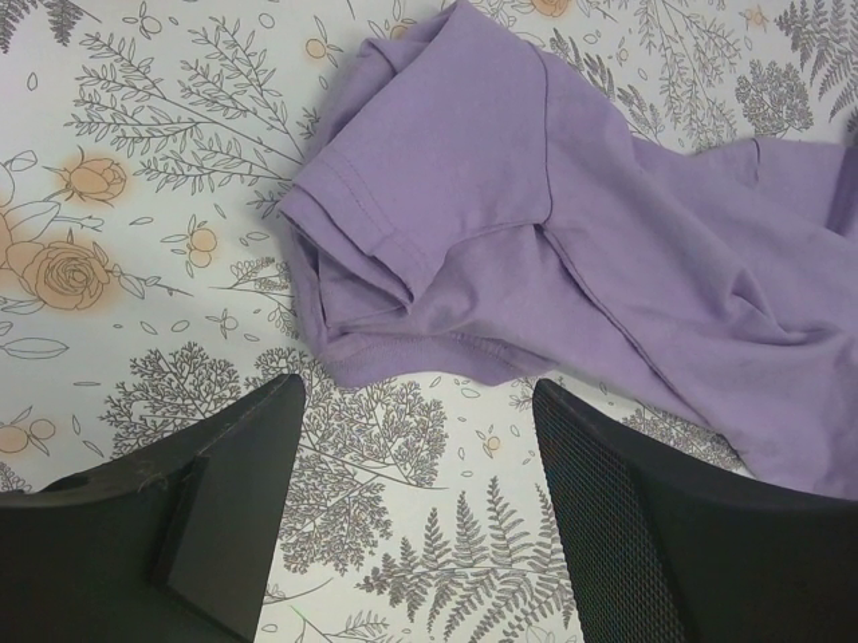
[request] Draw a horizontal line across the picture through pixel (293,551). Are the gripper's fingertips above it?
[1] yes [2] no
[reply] 1
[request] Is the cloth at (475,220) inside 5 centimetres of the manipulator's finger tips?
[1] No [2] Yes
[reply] 1
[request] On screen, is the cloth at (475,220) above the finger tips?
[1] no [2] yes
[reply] 2
